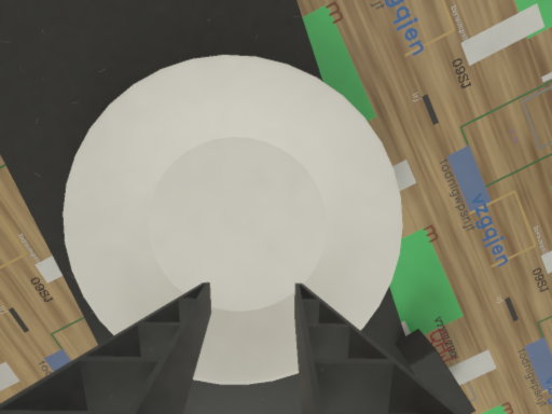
| the surface at <224, 151> / the surface at <332, 140> distance | 2.9 in |
| the block at <432, 370> / the plate at <233, 208> distance | 7.2 in |
| the surface at <271, 41> / the surface at <239, 148> distance | 2.9 in |
| the surface at <252, 58> / the surface at <474, 165> distance | 6.9 in |
| the surface at <252, 58> distance from viewpoint | 7.7 in |
| sensor-to-plate at <233, 208> distance | 9.1 in |
